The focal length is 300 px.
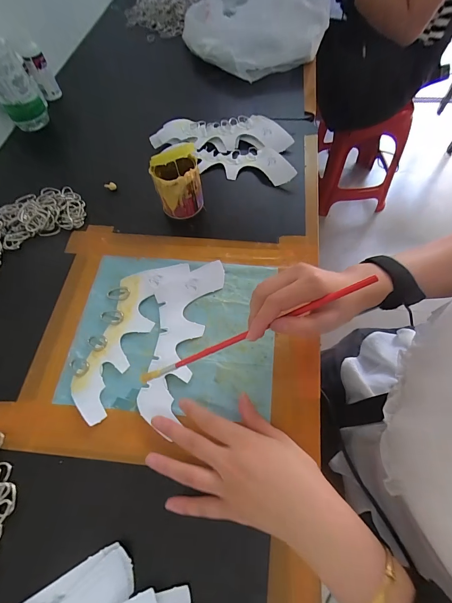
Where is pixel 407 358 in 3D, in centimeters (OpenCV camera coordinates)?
(19.7, 6.2, 32.6)

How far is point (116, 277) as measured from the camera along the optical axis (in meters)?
0.416

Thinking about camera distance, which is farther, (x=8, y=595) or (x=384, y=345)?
(x=384, y=345)

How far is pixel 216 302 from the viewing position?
15.36 inches

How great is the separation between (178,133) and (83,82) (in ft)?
1.337

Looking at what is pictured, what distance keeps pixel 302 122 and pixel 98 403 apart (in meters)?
0.571

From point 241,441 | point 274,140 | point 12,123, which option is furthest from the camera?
point 12,123

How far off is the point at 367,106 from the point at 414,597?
126.0 centimetres

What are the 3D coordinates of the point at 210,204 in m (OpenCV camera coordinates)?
(-0.024, -0.152, 0.472)

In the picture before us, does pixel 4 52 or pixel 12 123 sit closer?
pixel 4 52

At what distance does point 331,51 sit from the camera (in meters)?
0.826

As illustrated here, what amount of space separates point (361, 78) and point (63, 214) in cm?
101.3

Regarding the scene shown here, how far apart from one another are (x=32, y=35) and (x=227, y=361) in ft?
5.366

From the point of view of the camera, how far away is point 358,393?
0.438m

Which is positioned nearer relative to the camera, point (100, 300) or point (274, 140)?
point (100, 300)

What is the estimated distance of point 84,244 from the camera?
0.453 metres

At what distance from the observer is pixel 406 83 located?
998mm

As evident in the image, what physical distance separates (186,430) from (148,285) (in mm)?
200

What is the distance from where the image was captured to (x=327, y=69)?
877 mm

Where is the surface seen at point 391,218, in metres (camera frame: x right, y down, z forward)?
(0.766, -0.386, 1.393)

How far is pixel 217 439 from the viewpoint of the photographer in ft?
0.896

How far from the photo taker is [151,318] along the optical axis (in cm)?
38.6

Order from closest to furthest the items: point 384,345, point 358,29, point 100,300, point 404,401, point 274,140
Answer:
point 404,401 → point 100,300 → point 384,345 → point 274,140 → point 358,29
